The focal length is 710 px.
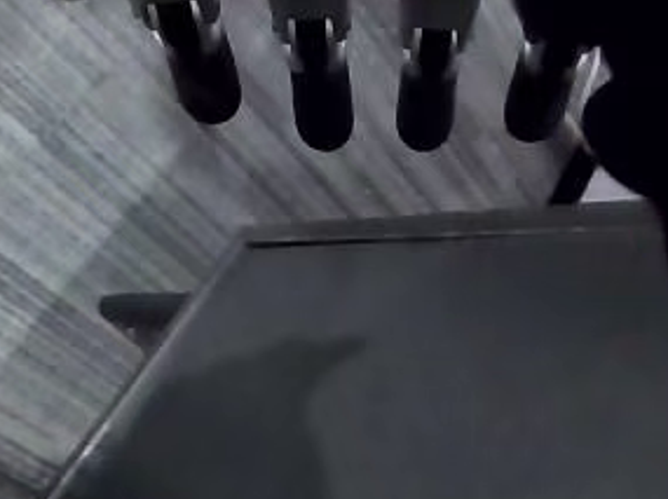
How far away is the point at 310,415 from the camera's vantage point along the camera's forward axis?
0.909ft

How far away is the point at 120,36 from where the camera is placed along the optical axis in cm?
68.5

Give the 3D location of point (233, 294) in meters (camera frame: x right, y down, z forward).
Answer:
(-0.053, 0.024, 0.399)

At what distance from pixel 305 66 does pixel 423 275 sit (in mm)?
157

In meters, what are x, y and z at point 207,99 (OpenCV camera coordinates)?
(-0.028, -0.035, 0.171)

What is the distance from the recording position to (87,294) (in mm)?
683

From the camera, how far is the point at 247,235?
436mm

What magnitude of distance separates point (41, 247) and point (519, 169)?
0.54 m

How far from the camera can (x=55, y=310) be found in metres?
0.67

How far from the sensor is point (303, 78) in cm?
14.1

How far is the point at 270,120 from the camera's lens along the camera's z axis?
30.27 inches

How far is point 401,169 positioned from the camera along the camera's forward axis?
2.785 ft

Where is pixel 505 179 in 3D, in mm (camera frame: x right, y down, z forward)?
(219, -91, 881)

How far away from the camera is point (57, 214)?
0.67 meters

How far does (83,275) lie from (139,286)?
50 millimetres
